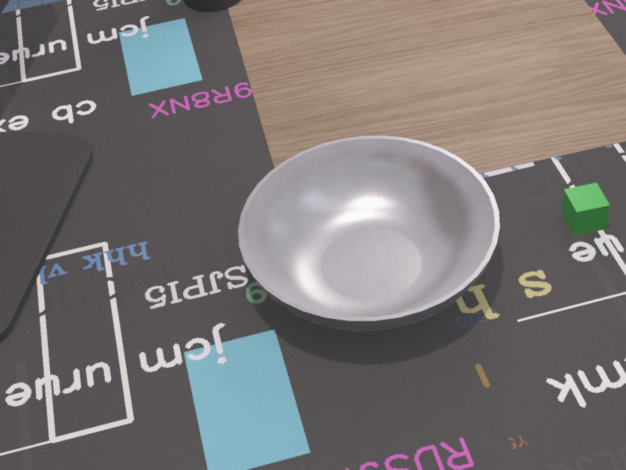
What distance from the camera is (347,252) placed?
0.729 meters

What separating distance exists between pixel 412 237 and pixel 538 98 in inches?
7.35

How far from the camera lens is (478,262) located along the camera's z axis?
0.681 m

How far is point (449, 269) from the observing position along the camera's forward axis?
2.304ft

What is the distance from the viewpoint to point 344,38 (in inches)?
36.08

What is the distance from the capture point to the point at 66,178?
80.5cm

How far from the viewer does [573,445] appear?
0.610 metres

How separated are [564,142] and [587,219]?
99 mm

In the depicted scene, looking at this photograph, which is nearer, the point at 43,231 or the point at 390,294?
the point at 390,294

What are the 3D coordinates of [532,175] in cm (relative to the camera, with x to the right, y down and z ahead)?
(16.3, -4.4, 77.3)

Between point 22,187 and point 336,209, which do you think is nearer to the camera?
point 336,209

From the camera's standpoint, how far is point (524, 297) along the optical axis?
69.2cm

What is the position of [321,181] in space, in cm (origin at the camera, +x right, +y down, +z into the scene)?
(0.7, -3.9, 75.5)

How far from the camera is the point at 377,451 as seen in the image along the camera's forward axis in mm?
619

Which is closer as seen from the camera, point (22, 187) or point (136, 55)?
point (22, 187)

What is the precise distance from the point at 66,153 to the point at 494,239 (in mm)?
357

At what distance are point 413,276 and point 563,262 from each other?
0.338ft
